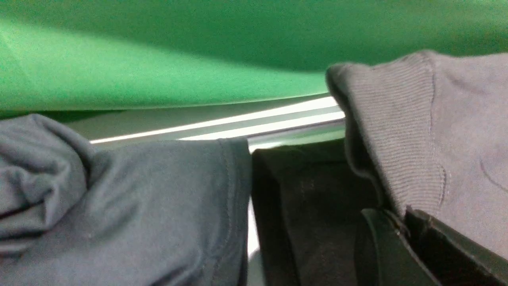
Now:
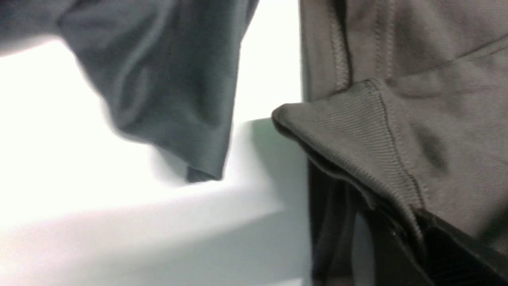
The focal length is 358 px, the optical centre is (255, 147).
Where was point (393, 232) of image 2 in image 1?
on the gripper
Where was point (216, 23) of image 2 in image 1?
out of view
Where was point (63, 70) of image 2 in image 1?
out of view
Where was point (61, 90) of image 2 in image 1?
out of view
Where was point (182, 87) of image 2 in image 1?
out of view
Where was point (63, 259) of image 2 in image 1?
out of view
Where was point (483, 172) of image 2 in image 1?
out of view
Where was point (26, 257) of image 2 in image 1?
out of view
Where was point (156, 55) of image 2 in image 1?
out of view
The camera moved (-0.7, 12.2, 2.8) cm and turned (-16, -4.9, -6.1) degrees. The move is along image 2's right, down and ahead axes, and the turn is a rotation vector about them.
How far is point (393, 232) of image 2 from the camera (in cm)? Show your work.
Match in image 1: it moves with the camera, so can't triangulate
Estimated depth: about 9.9 cm
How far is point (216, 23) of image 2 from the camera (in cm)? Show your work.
Match in image 1: out of view, so can't triangulate
Estimated depth: about 14.7 cm
